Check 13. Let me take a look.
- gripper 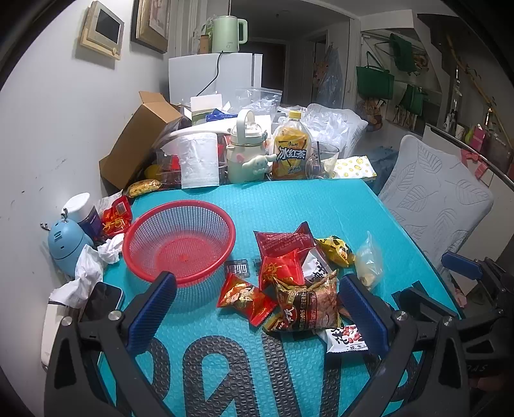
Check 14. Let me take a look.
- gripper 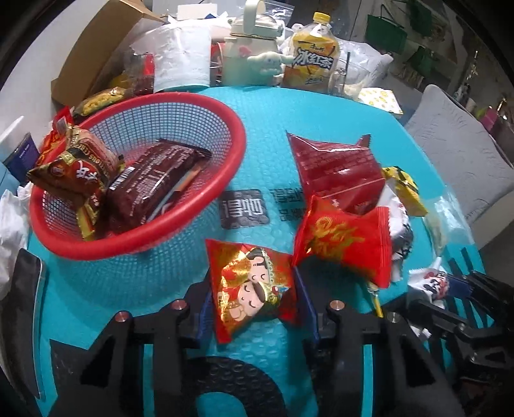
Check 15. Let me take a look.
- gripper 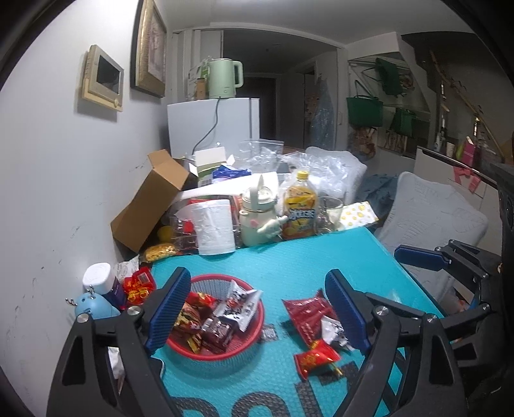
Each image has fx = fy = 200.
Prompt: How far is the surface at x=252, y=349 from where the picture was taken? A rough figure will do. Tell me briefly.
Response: 28 cm from the camera.

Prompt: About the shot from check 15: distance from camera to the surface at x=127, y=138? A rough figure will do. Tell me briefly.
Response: 57 cm, roughly.

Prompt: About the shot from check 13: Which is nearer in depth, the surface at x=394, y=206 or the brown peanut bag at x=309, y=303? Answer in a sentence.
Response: The nearer one is the brown peanut bag at x=309, y=303.

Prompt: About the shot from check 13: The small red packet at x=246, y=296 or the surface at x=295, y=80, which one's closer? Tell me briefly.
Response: The small red packet at x=246, y=296, I think.

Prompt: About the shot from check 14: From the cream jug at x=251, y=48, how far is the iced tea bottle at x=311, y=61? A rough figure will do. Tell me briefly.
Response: About 12 cm apart.

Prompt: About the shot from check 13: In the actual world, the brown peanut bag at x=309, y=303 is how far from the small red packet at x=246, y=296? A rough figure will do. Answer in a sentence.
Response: That's roughly 8 cm.

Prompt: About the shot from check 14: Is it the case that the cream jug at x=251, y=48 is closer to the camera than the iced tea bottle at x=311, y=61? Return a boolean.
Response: true

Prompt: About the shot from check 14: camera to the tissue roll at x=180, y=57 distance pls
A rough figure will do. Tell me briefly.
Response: Close to 21 cm.

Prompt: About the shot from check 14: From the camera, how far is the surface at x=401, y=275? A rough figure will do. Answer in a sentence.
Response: It's roughly 13 cm from the lens.

